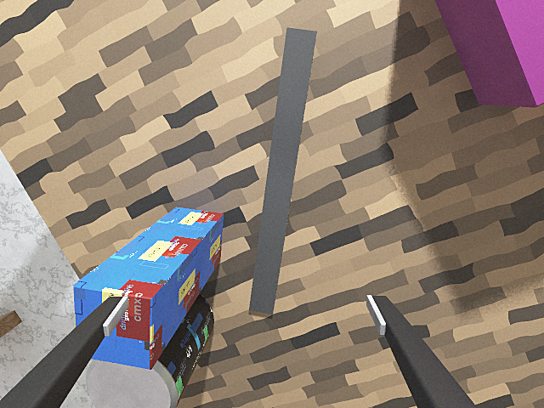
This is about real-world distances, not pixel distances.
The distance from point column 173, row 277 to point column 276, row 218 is 13.2 cm.
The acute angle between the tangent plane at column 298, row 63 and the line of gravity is 90 deg.
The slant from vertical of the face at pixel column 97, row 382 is 90 deg.
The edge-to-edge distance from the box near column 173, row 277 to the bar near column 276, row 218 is 3.4 cm.
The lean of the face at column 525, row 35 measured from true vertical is 90 deg.
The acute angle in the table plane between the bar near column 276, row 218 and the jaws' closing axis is 82 deg.
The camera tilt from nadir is 17 deg.
